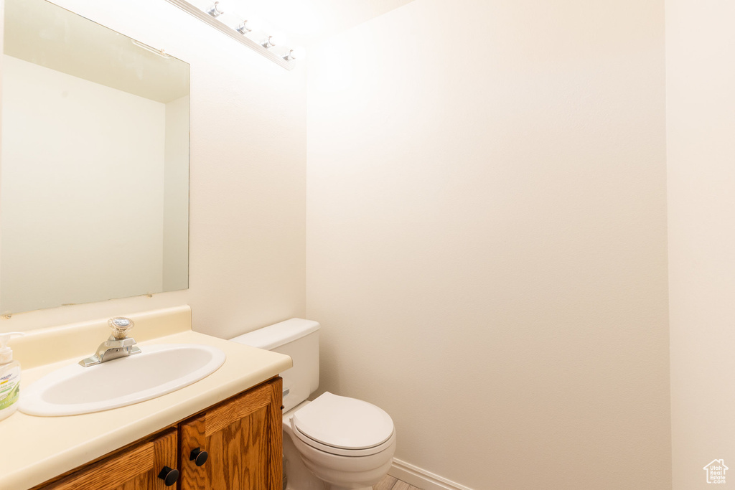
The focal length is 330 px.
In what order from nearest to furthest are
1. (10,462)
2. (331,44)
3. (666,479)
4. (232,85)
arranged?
(10,462) → (666,479) → (232,85) → (331,44)

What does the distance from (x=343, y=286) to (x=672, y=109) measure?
1.52 metres

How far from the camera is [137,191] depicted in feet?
4.00

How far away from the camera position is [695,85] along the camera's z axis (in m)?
0.83

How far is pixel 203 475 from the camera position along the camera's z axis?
0.80 m

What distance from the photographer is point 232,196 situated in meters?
1.53

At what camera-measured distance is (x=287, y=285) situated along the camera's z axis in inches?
72.6

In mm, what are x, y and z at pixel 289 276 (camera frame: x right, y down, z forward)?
(-438, 178, 1859)

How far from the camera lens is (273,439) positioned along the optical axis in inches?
39.7

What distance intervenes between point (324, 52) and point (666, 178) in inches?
68.4

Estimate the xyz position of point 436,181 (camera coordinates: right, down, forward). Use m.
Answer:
(0.32, -0.30, 1.57)

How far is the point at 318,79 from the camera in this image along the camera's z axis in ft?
6.30

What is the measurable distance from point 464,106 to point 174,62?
1218 millimetres

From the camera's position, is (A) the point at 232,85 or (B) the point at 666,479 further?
(A) the point at 232,85

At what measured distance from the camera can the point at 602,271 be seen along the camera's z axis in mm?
1246

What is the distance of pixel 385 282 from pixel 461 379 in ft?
1.90

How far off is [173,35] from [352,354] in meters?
1.67

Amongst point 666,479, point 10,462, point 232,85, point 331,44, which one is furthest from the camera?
point 331,44

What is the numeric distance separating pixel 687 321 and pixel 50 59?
79.7 inches

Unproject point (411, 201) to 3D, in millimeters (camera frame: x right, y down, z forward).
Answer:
(218, -213, 1634)

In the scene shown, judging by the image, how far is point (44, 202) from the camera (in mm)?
1004

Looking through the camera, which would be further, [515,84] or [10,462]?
[515,84]

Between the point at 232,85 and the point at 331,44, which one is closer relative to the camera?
the point at 232,85
